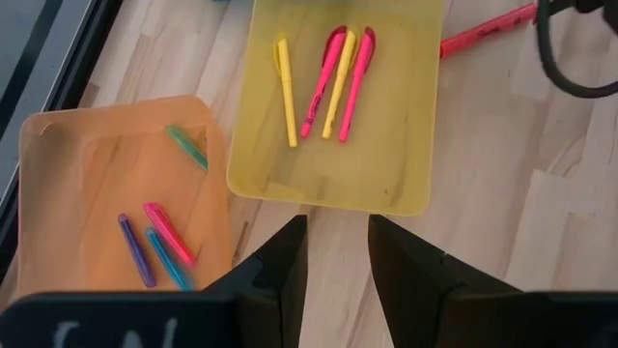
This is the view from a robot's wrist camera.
Which direction, right or left, would the yellow marker at pixel (282, 54) need to go to end up on the other side of the green marker at pixel (175, 130) as seen by the camera?
[A] right [B] left
Answer: [B]
Suppose the pink marker at pixel (368, 43) and the green marker at pixel (175, 130) swapped positions. From the camera's view, which side of the green marker at pixel (175, 130) would the pink marker at pixel (368, 43) sit on, right or left?
[A] left [B] right
Answer: [A]
Reading the photo row by row from the top, which of the green marker at pixel (175, 130) or the pink marker at pixel (368, 43) would you reach first?
[A] the pink marker [B] the green marker
Answer: [A]
After a quarter turn clockwise of the image, which of the green marker at pixel (175, 130) or the pink marker at pixel (368, 43) lies closer to the right edge?
[A] the pink marker [B] the green marker
Answer: [A]
